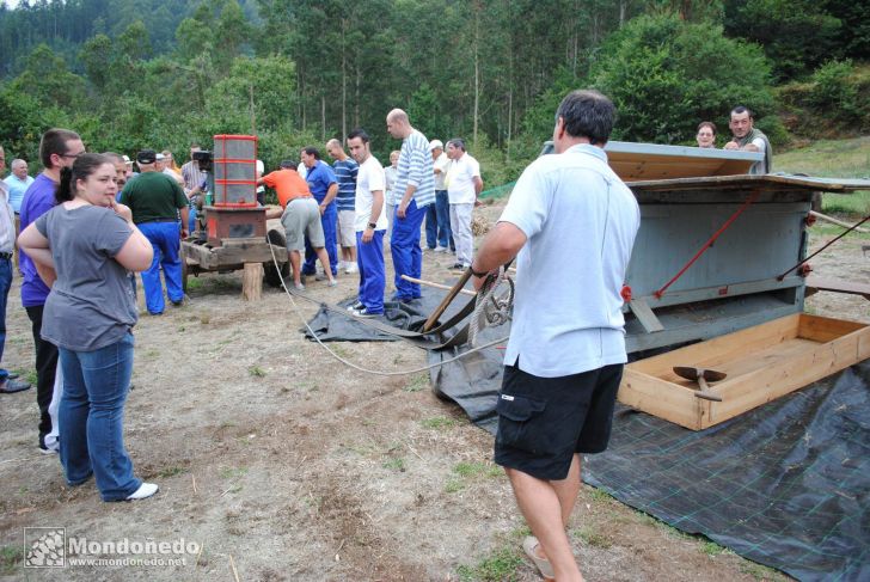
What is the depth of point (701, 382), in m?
4.137
